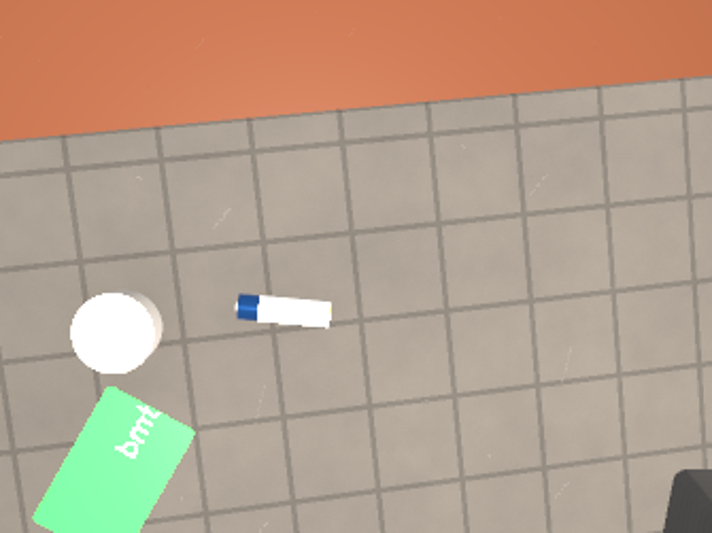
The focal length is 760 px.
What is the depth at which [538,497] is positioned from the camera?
0.440 meters

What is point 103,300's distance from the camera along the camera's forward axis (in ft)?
1.218

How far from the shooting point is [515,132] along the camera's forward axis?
17.07 inches

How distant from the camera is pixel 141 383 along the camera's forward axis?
16.07 inches

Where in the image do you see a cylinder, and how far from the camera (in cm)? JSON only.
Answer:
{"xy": [115, 332], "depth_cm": 37.2}

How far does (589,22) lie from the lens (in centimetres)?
127.3

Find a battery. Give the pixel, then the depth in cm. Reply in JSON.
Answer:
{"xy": [283, 311], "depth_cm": 40.4}

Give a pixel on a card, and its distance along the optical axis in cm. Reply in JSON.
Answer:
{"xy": [113, 474], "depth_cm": 40.6}

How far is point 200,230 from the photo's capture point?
411mm

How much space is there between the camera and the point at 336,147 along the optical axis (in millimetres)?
420

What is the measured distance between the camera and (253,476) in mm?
417
